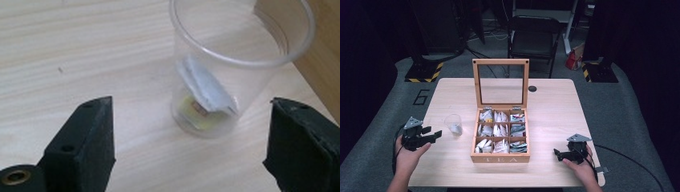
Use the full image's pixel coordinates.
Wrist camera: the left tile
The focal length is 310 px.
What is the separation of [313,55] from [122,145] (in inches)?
6.21

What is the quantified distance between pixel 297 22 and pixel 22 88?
0.187 m

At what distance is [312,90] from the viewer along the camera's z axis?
0.814ft

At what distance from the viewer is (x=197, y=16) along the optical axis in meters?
0.187

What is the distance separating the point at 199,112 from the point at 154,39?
0.335 feet

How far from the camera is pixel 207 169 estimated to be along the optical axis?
0.668 ft

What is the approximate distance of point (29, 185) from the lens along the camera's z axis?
0.064m

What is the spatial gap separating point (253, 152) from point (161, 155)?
63 mm

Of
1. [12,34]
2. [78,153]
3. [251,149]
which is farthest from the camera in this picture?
[12,34]

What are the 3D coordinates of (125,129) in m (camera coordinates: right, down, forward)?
(-0.031, 0.023, 0.214)

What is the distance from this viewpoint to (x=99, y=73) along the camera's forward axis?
0.238 meters

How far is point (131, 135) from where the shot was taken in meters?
0.212

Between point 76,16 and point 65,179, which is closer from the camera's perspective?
point 65,179

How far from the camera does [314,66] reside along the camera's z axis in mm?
240

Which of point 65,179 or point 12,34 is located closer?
point 65,179

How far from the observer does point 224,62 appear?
0.133 meters

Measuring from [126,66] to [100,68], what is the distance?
0.020 meters

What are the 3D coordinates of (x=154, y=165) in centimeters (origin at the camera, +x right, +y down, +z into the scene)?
(-1.0, 4.6, 20.2)

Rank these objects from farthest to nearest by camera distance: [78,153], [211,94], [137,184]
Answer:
1. [137,184]
2. [211,94]
3. [78,153]

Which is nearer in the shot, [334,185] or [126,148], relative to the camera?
[334,185]

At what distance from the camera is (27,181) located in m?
0.065

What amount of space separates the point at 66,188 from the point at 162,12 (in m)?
0.233

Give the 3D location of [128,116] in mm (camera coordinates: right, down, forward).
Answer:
(-30, 15, 220)
